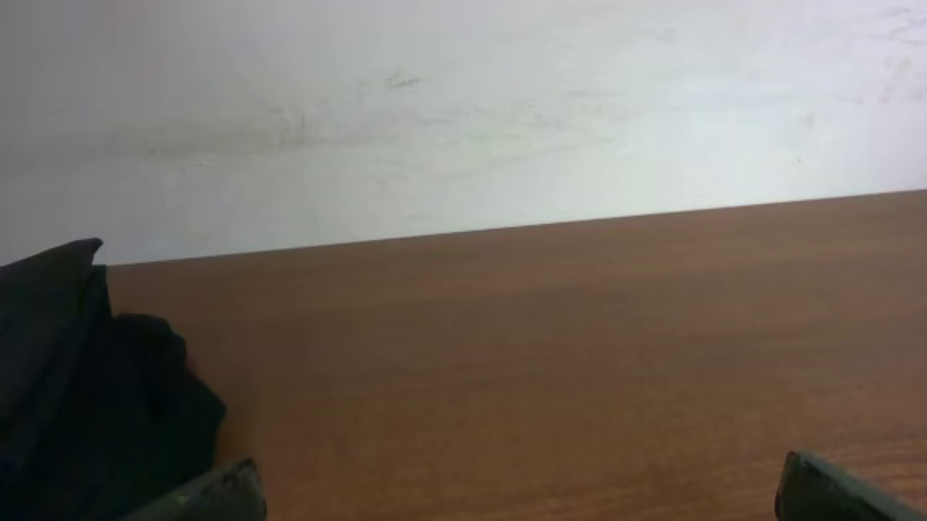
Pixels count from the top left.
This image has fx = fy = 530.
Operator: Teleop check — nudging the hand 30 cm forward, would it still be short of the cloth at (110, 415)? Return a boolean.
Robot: false
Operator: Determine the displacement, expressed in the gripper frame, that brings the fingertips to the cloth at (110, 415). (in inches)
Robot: left by 9.3 in; down by 4.7 in; forward by 6.5 in
